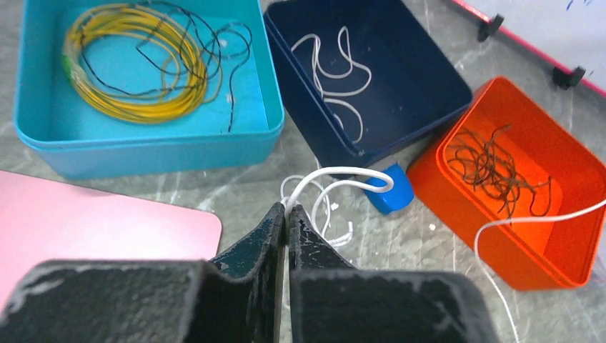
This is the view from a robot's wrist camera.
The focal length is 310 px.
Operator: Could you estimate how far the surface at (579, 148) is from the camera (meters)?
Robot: Approximately 0.367 meters.
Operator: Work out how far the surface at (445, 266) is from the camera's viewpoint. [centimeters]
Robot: Approximately 31.3 centimeters.
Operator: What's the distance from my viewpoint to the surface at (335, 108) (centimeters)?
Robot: Approximately 34.7 centimeters.
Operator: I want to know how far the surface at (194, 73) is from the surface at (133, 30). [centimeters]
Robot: Approximately 8.0 centimeters.
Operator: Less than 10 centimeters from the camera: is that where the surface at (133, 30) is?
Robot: No.
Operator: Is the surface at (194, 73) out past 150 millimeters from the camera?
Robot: Yes.
